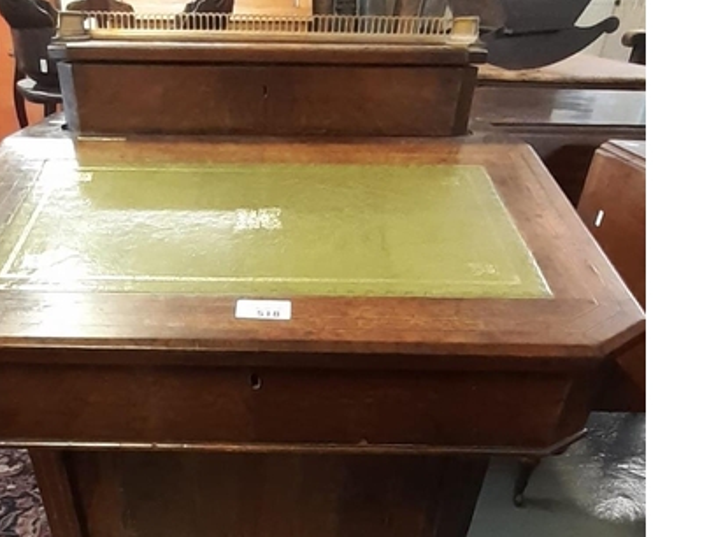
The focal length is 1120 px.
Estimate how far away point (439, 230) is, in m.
0.898
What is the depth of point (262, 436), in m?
0.828
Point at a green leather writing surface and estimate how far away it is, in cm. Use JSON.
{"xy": [267, 234], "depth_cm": 88.8}
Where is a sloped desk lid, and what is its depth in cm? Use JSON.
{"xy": [267, 243], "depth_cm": 87.7}
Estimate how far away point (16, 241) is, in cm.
86.8
